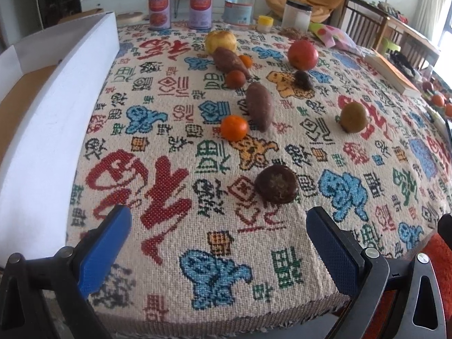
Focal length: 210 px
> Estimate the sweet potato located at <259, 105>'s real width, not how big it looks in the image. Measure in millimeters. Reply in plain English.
A grasp on the sweet potato located at <259, 105> requires a jaw opening of about 34 mm.
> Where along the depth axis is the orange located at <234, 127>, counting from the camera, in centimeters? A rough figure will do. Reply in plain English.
From the lens, the orange located at <234, 127> is about 24 cm away.
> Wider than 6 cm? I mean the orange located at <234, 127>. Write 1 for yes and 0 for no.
0
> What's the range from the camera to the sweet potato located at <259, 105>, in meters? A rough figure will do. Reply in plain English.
In camera coordinates, the sweet potato located at <259, 105> has a depth of 0.26 m.
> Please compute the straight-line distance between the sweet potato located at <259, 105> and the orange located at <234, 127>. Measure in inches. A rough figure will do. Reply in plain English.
Going straight from the sweet potato located at <259, 105> to the orange located at <234, 127> covers 2 in.
